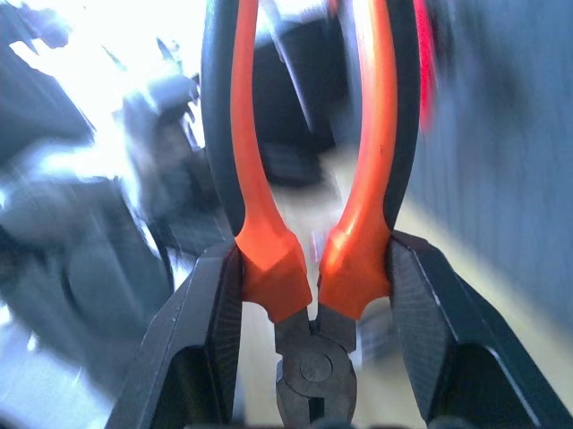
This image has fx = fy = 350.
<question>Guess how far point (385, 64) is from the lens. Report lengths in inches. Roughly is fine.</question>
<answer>3in</answer>
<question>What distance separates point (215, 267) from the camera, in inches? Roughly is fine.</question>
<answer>3in</answer>
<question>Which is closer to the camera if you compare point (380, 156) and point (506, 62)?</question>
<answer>point (380, 156)</answer>
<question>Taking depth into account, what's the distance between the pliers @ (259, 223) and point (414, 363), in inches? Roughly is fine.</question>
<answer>2in</answer>
